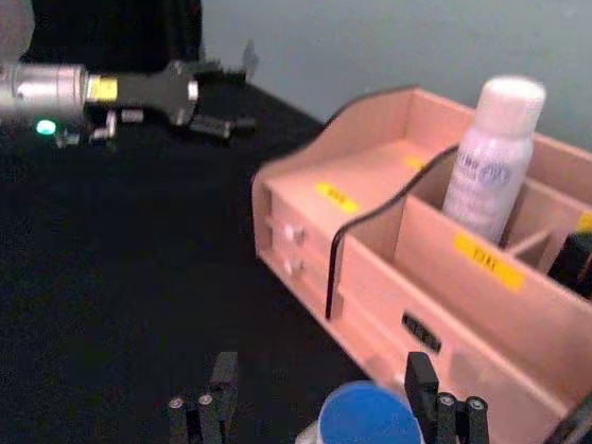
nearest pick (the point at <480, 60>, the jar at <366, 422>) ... The jar at <366, 422>
